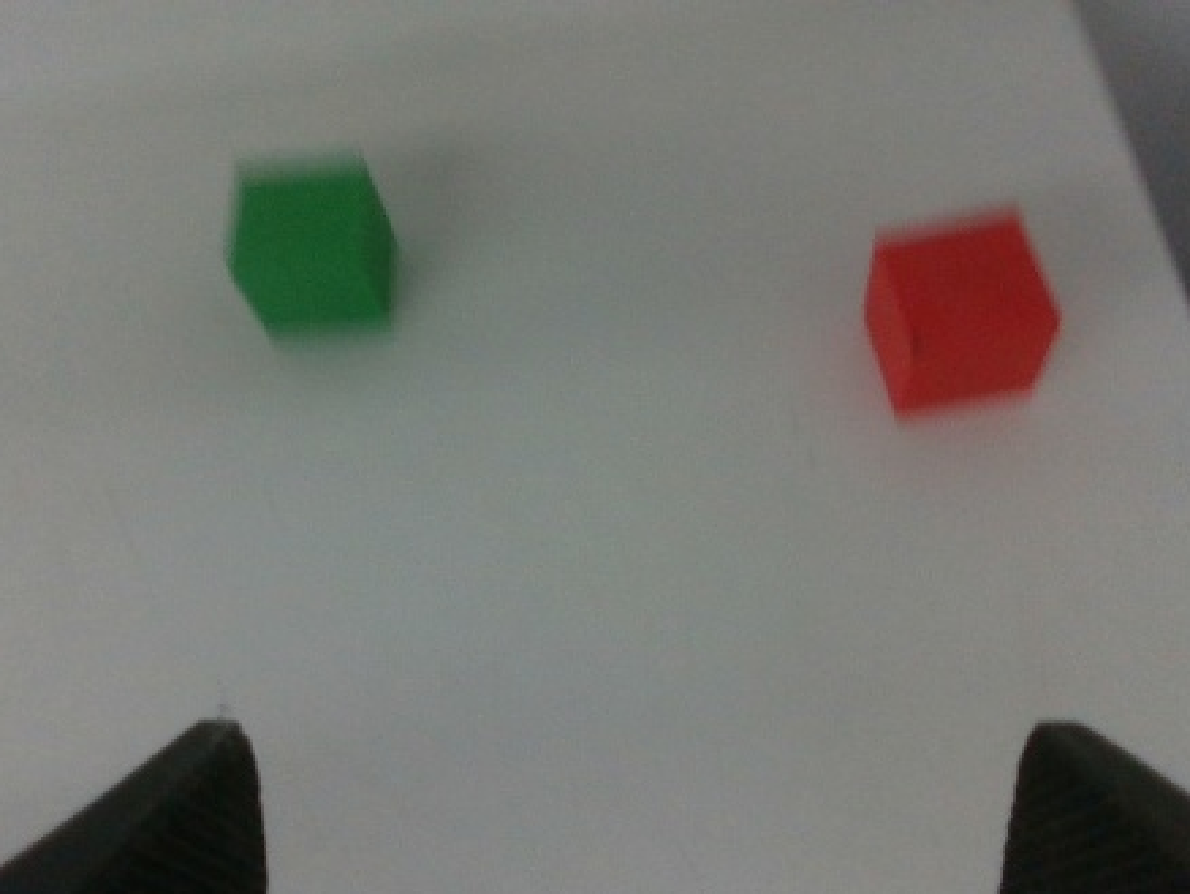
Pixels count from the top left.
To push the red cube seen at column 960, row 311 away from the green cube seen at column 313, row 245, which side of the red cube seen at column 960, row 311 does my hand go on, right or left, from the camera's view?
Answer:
left
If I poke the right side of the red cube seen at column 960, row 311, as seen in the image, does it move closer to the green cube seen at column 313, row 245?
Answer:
yes
